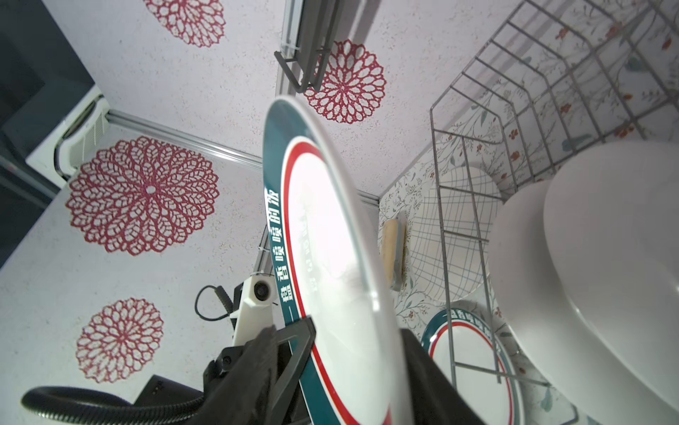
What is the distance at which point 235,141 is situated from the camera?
2.642 feet

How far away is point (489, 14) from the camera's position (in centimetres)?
43.0

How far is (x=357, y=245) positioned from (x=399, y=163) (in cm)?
75.7

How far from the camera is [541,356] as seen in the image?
0.521ft

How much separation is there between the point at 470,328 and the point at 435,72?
0.485 metres

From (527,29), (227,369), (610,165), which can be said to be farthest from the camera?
(527,29)

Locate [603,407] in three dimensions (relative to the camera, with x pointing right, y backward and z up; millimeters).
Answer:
(164, -146, -116)

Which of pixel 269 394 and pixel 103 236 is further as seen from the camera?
pixel 103 236

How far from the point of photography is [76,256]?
2.008 ft

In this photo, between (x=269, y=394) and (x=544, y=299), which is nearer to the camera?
(x=269, y=394)

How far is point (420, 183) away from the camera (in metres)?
0.646

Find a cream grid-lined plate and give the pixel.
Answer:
[451,239]

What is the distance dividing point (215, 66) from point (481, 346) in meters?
0.765

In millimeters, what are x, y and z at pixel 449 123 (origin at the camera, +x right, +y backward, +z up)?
(282, -597, 198)

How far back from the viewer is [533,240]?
0.599 feet

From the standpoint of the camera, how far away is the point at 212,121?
741 mm

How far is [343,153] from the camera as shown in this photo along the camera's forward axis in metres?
0.781

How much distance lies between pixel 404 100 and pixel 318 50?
0.910 feet
